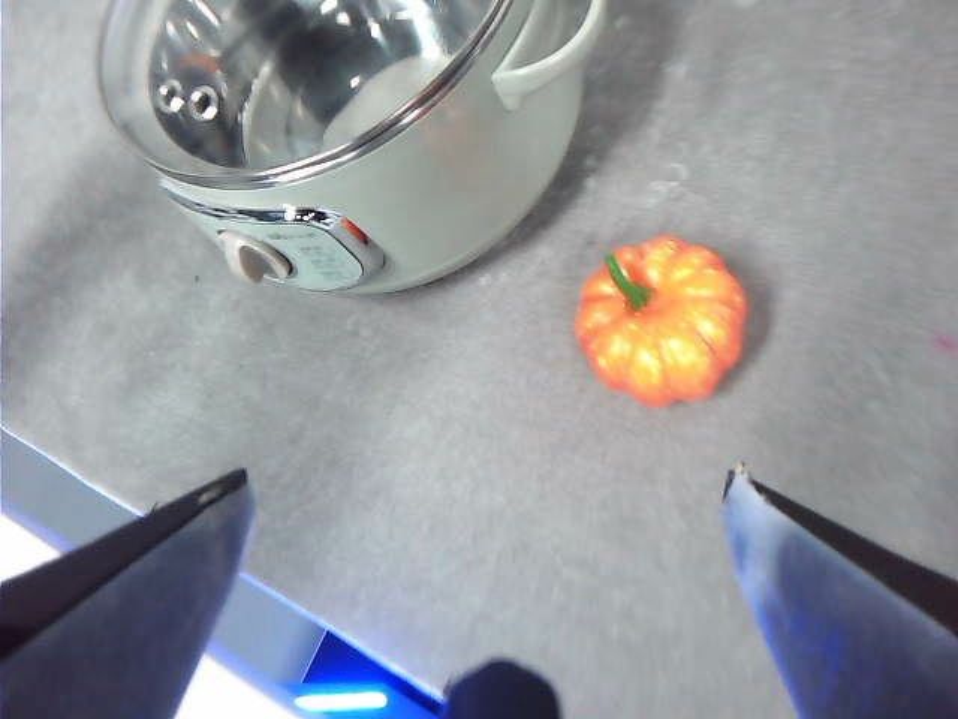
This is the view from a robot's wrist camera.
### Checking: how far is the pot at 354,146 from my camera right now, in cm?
It's about 29 centimeters away.

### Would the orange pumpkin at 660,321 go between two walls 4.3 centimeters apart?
No

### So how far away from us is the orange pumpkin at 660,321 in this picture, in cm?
The orange pumpkin at 660,321 sits about 31 centimeters away.

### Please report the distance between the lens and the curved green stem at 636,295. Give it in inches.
Its depth is about 12 inches.

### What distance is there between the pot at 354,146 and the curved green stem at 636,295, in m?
About 0.14 meters apart.

